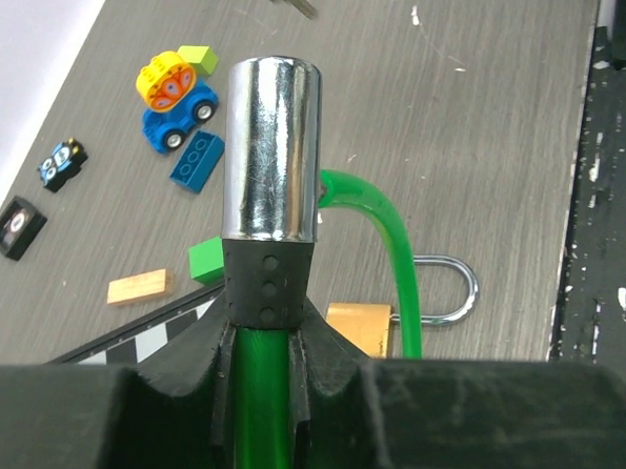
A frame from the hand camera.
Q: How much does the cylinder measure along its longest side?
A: 37 millimetres.
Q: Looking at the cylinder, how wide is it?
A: 19 millimetres.
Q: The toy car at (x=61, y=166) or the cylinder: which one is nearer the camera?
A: The cylinder.
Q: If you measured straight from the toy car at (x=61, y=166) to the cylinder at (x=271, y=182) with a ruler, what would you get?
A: 587 millimetres.
